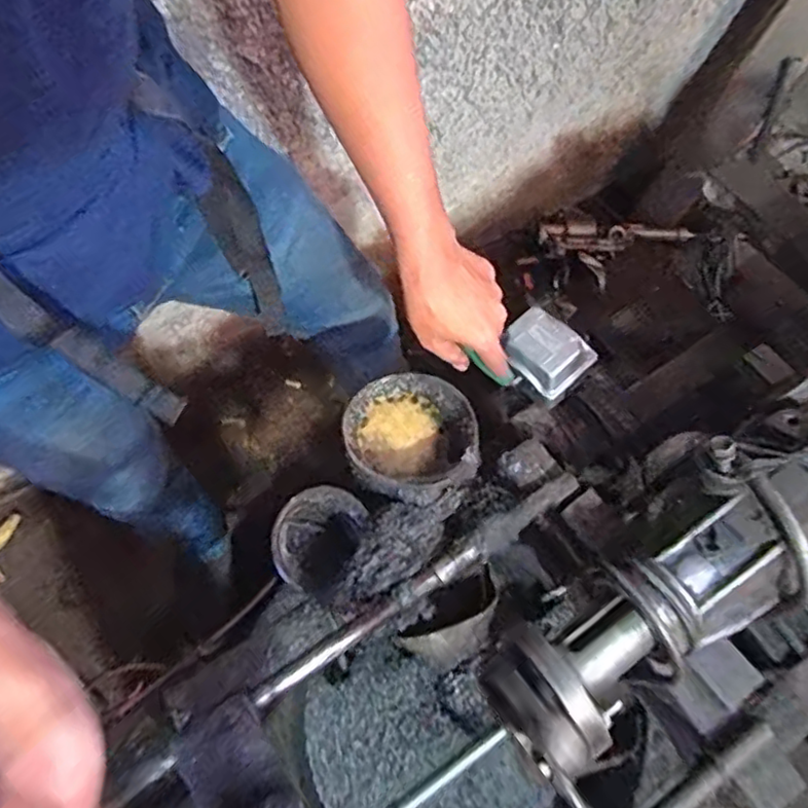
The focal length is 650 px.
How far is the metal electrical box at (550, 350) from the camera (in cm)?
64.8
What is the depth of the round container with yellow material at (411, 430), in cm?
58.7
